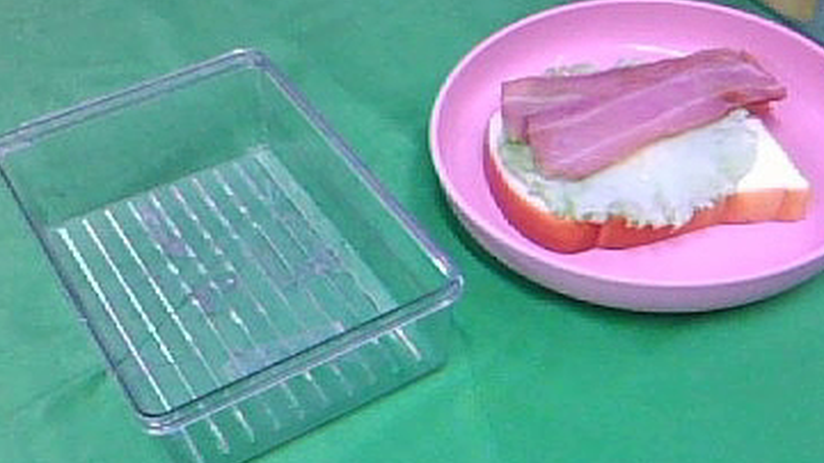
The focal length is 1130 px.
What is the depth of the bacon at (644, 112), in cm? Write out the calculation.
Real span ~ 13.3 cm
Edges: (509, 134), (783, 91)
Apparent span = sqrt((783 - 509)**2 + (134 - 91)**2) = 277 px
Distance = focal length * real span / apparent span = 1130 * 13.3 / 277 = 54.3 cm
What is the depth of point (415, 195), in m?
0.542
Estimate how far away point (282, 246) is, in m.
0.521
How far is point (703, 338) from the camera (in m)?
0.481
